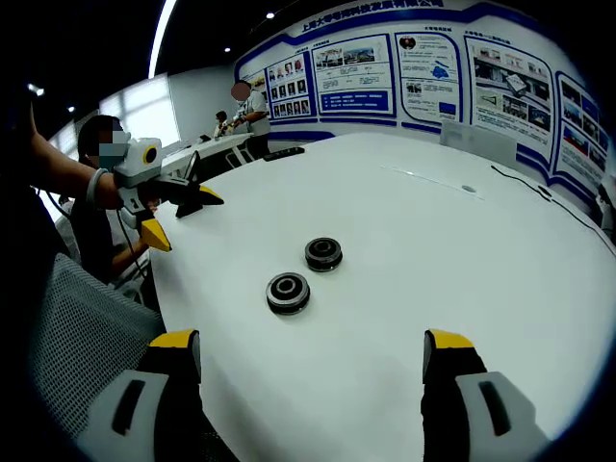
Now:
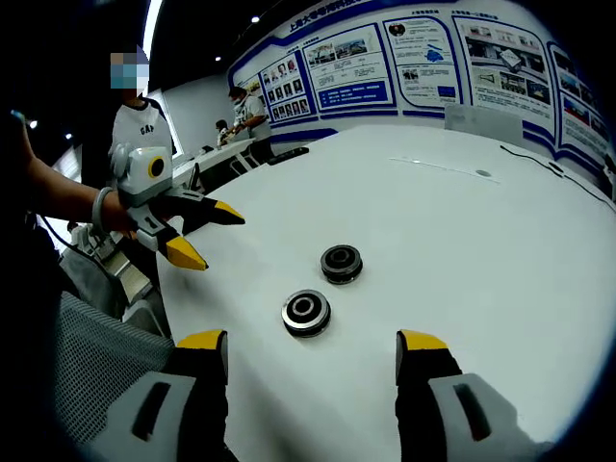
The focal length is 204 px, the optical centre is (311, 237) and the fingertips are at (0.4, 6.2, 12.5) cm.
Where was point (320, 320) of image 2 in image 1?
[300, 299]
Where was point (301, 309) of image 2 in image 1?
[284, 288]
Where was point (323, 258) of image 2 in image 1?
[307, 247]
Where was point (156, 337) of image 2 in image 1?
[146, 310]
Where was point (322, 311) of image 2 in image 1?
[302, 292]
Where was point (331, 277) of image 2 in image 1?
[312, 264]
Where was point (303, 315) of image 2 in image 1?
[285, 293]
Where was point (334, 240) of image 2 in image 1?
[319, 233]
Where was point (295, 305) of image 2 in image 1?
[278, 284]
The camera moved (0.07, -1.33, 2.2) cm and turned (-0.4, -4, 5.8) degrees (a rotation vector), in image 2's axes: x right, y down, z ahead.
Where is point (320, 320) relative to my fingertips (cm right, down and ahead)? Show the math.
In image 1: (300, 299)
Lens distortion: too large to triangulate
Depth ≈ 15.6 cm
Right of the camera ≈ 0.7 cm
Down from the camera ≈ 6.7 cm
From the fingertips = (right, down, depth) - fingertips = (0.7, 6.7, 15.6) - (0.4, 6.2, 12.5) = (0.3, 0.5, 3.1) cm
Would the fingertips close on that exact spot? no
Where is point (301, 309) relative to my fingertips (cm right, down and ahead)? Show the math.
In image 1: (284, 288)
Lens distortion: too large to triangulate
Depth ≈ 16.7 cm
Right of the camera ≈ -0.9 cm
Down from the camera ≈ 6.2 cm
From the fingertips = (right, down, depth) - fingertips = (-0.9, 6.2, 16.7) - (0.4, 6.2, 12.5) = (-1.3, 0.0, 4.2) cm
Would the fingertips close on that exact spot? no
